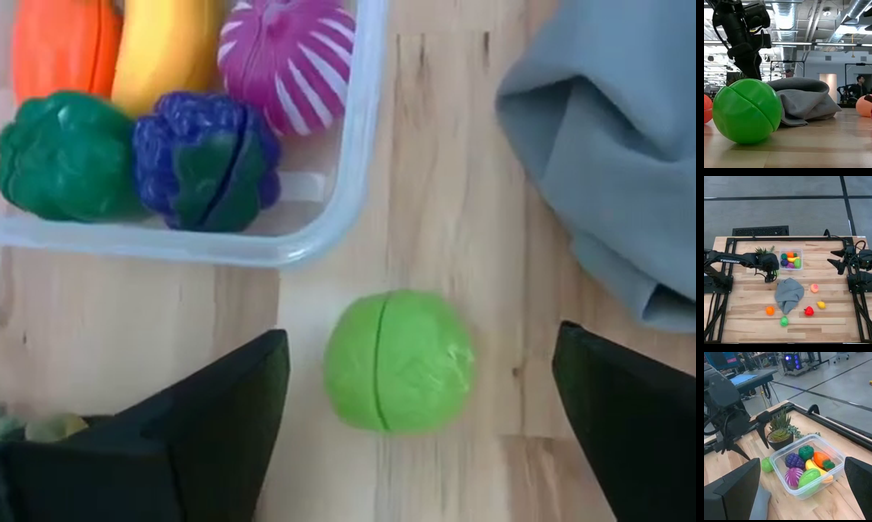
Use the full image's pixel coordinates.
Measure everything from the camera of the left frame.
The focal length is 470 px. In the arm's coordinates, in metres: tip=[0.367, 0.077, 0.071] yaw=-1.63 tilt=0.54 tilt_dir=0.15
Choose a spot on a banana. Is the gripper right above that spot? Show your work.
Banana: pixel (167, 52)
Where the gripper would land: (422, 348)
Error right in the picture ≈ -0.093 m
Error up in the picture ≈ 0.109 m
Picture right, in the arm's axes = (cos(yaw), sin(yaw)) = (cos(-1.63), sin(-1.63)) = (-0.059, -0.998)
Picture up, in the arm's axes = (-sin(yaw), cos(yaw)) = (0.998, -0.059)
Move = error right * picture right + error up * picture up = -0.093 * (-0.059, -0.998) + 0.109 * (0.998, -0.059) = (0.114, 0.086) m
Goal = tip + move = (0.367, 0.077) + (0.114, 0.086) = (0.481, 0.163) m
Distance to move = sqrt(0.114^2 + 0.086^2) = 0.143 m
Lined up (within 0.02 m)? 0.143 >= 0.02, so no
